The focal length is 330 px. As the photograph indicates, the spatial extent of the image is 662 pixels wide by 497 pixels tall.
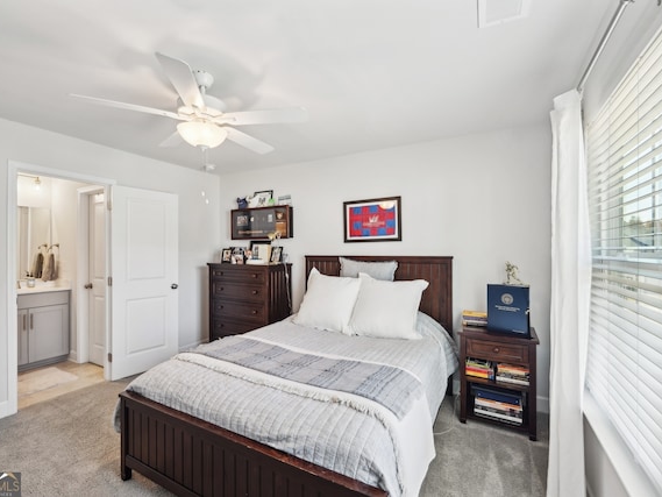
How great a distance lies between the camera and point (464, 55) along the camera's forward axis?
1.75 metres

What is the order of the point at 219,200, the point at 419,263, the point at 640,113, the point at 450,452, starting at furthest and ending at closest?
the point at 219,200
the point at 419,263
the point at 450,452
the point at 640,113

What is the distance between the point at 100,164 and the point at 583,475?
423 centimetres

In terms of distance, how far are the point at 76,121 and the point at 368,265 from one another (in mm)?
2761

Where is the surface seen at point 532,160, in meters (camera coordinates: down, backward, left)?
(-0.73, -2.77, -1.67)

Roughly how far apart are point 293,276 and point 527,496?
2.73 m

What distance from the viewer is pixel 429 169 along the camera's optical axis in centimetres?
313

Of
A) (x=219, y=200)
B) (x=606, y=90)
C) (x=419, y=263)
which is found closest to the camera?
(x=606, y=90)

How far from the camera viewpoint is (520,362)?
236 cm

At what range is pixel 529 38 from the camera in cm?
161

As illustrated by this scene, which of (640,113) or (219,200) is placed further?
(219,200)

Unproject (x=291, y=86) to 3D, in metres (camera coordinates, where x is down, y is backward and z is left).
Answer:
(-1.00, -2.01, 0.25)

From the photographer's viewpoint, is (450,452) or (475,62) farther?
(450,452)

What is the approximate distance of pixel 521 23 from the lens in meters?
1.51

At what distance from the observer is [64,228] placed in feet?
12.9

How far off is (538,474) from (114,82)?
343 cm

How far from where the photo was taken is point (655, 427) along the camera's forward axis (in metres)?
1.16

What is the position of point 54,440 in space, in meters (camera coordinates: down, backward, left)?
(1.33, -2.19, 1.93)

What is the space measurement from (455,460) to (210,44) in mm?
2757

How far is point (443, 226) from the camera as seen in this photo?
10.1ft

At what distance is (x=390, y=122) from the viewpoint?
105 inches

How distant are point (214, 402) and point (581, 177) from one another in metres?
2.13
